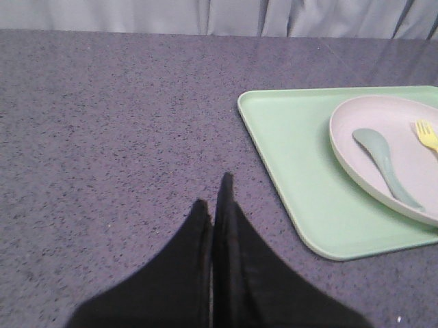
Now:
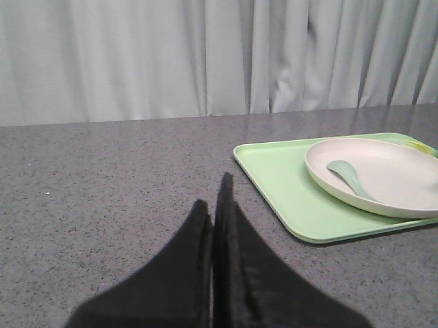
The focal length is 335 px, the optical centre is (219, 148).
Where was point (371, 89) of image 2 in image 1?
[415, 16]
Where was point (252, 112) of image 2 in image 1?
[265, 34]
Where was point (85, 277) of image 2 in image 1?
[30, 299]
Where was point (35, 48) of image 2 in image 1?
out of view
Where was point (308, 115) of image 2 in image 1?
[333, 45]
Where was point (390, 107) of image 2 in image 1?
[430, 42]
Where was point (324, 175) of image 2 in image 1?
[348, 150]
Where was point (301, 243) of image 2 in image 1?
[314, 256]
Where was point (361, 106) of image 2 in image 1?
[396, 37]
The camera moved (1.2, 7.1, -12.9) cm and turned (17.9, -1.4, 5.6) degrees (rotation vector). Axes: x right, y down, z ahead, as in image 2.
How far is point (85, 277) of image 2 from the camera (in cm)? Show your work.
Same point in image 1: (30, 299)
Lens distortion: small
With the camera's turn undone = (30, 299) rotated by (-17.9, 1.4, -5.6) degrees = (22, 471)
Shift in y = 471 - 277 = 194 px
Pixels from centre = 471 - 148 = 323 px
Depth = (focal length · move down - pixels from centre · move ahead) / shift = (335 · 7.1 - 323 · (-12.9)) / 194 = (2378.5 - (-4166.7)) / 194 = 6545.2 / 194 = 33.7 cm
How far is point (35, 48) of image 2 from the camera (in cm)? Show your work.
Same point in image 1: out of view, so can't triangulate
Depth by eye ≈ 63.8 cm
